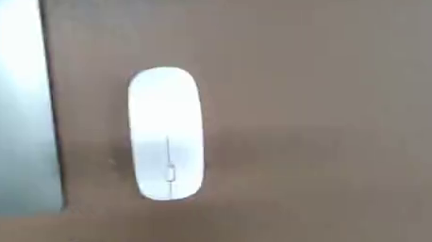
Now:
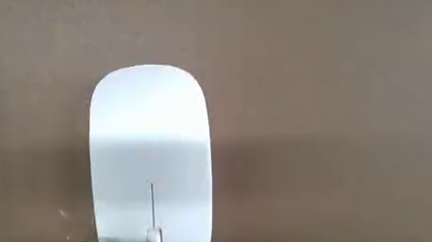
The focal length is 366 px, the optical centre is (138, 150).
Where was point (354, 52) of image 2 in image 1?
[286, 54]
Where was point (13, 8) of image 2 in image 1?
[78, 35]
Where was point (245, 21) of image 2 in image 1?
[220, 37]
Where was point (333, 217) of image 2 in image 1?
[278, 156]
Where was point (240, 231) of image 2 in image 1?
[222, 167]
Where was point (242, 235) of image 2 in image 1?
[223, 170]
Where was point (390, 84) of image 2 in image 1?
[310, 73]
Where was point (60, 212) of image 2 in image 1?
[110, 159]
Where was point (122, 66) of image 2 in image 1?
[145, 68]
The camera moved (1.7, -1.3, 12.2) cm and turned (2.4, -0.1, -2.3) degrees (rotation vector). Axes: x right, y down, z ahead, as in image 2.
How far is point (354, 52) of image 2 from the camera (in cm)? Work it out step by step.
In image 1: (286, 54)
Lens distortion: small
Corrected for the turn = (286, 54) rotated by (-2.4, 0.1, 2.3) degrees = (289, 76)
Disparity in x = 289 − 354 = -65 px
Pixels from centre = 289 − 138 = 151 px
Depth = (focal length × move right − pixels from centre × move ahead) ÷ disparity = (366 × 1.7 − 151 × 12.2) ÷ (-65) = (622.2 − 1842.2) ÷ (-65) = -1220 ÷ (-65) = 18.8 cm
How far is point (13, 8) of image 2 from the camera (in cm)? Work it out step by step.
In image 1: (78, 35)
Lens distortion: small
Corrected for the turn = (78, 35) rotated by (-2.4, 0.1, 2.3) degrees = (84, 49)
Disparity in x = 84 − 13 = 71 px
Pixels from centre = 84 − 138 = -54 px
Depth = (focal length × move right − pixels from centre × move ahead) ÷ disparity = (366 × 1.7 − (-54) × 12.2) ÷ 71 = (622.2 − (-658.8)) ÷ 71 = 1281 ÷ 71 = 18.0 cm
